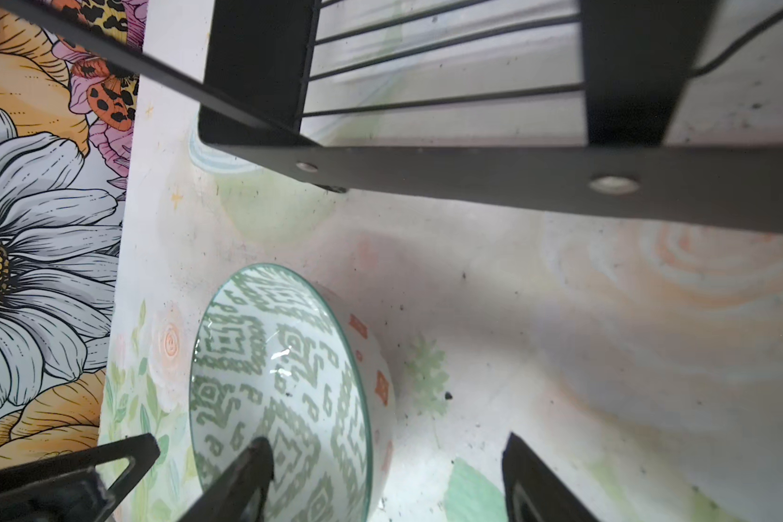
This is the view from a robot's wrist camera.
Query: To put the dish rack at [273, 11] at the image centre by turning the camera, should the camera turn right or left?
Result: Left
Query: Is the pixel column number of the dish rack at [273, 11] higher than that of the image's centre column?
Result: No
